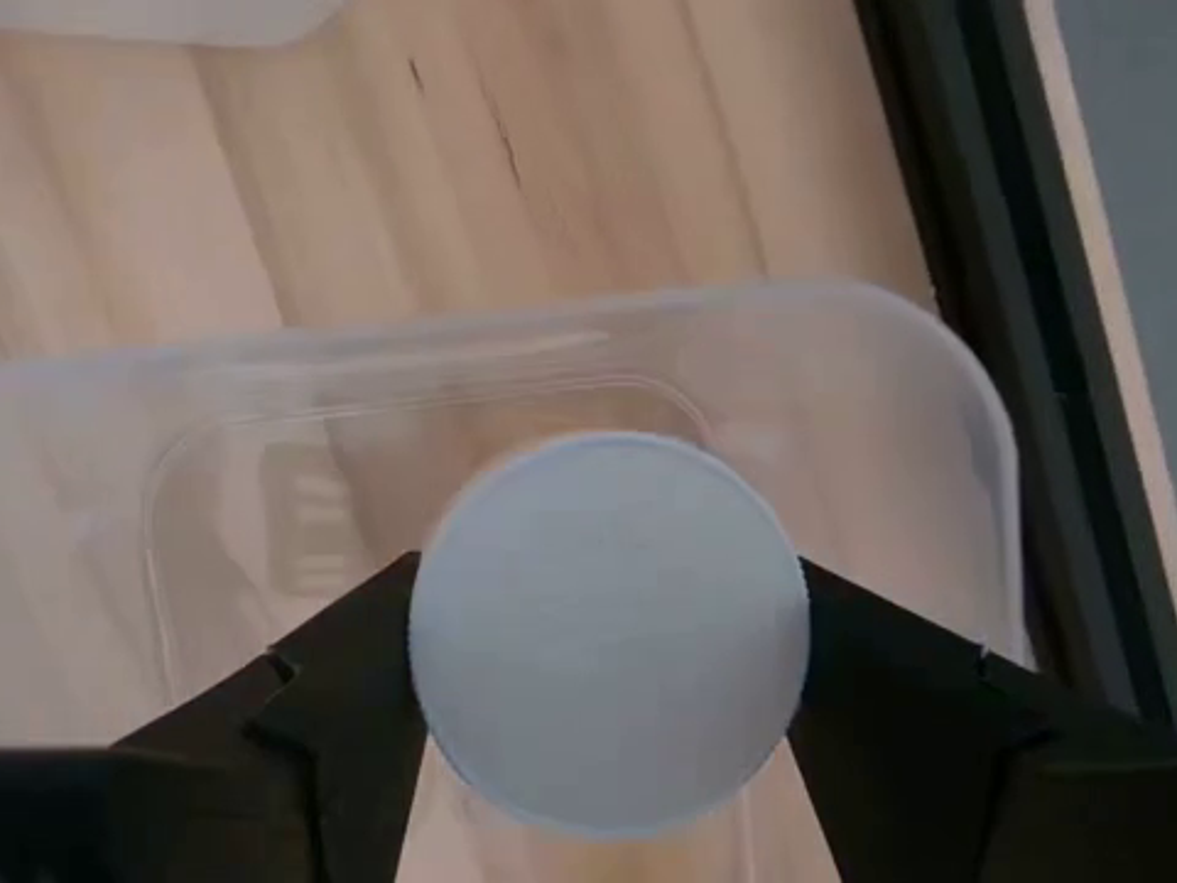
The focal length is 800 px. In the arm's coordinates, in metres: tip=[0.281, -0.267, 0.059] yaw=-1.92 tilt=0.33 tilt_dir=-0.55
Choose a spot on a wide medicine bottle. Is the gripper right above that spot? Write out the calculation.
Wide medicine bottle: pixel (609, 629)
Where the gripper would land: (611, 581)
Error right in the picture ≈ -0.004 m
Error up in the picture ≈ -0.001 m
Picture right, in the arm's axes = (cos(yaw), sin(yaw)) = (cos(-1.92), sin(-1.92)) = (-0.342, -0.940)
Picture up, in the arm's axes = (-sin(yaw), cos(yaw)) = (0.940, -0.342)
Move = error right × picture right + error up × picture up = -0.004 × (-0.342, -0.940) + (-0.001) × (0.940, -0.342) = (0.000, 0.004) m
New position = tip + move = (0.281, -0.267) + (0.000, 0.004) = (0.281, -0.263) m
Distance to move = √(0.000² + 0.004²) = 0.004 m
Lined up (within 0.02 m)? 0.004 < 0.02, so yes
